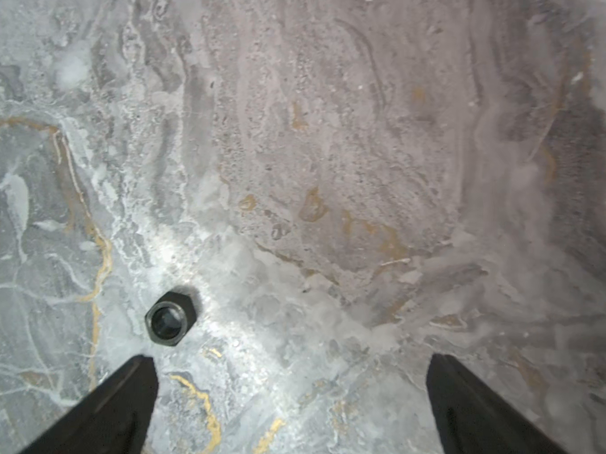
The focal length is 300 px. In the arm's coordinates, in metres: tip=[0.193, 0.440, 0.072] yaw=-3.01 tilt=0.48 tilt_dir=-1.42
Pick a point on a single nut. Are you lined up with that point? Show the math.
Single nut: pixel (170, 316)
Where the gripper would land: (298, 309)
Error right in the picture: about -0.062 m
Error up in the picture: about -0.001 m
Picture right, in the arm's axes = (cos(yaw), sin(yaw)) = (cos(-3.01), sin(-3.01)) = (-0.991, -0.131)
Picture up, in the arm's axes = (-sin(yaw), cos(yaw)) = (0.131, -0.991)
Move = error right * picture right + error up * picture up = -0.062 * (-0.991, -0.131) + (-0.001) * (0.131, -0.991) = (0.061, 0.009) m
Target = tip + move = (0.193, 0.440) + (0.061, 0.009) = (0.254, 0.449) m
Distance to move = sqrt(0.061^2 + 0.009^2) = 0.062 m
Lined up (within 0.02 m)? 0.062 >= 0.02, so no
